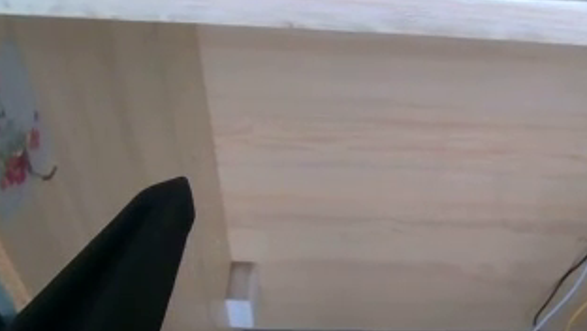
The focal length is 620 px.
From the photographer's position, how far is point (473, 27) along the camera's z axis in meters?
0.24

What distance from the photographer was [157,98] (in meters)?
0.63

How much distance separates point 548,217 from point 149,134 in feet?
2.13

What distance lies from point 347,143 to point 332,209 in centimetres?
13.4

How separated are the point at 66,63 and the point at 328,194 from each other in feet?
1.81

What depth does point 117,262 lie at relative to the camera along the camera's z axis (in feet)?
0.34

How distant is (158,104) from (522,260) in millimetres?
686

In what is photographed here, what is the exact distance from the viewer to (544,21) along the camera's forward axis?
23.3 cm

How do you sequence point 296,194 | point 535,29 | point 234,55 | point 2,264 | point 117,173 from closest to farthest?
point 535,29
point 2,264
point 117,173
point 234,55
point 296,194

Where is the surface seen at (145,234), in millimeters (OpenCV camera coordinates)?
(-25, 12, 109)

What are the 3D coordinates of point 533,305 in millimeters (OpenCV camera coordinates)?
(453, 266, 1100)

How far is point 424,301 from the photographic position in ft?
3.64

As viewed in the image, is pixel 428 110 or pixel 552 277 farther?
pixel 552 277

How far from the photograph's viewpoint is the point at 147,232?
4.32 inches

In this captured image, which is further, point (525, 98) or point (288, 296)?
point (288, 296)

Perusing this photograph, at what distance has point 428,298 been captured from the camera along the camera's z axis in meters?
1.10

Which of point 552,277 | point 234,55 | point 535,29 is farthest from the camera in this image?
point 552,277

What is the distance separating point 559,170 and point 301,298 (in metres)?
0.51

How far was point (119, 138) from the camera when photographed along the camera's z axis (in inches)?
21.24

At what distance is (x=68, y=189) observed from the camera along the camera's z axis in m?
0.45

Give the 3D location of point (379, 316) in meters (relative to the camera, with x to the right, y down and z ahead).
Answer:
(0.163, 0.292, 1.149)

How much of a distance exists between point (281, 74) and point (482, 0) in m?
0.58

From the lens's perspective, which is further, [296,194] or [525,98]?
[296,194]
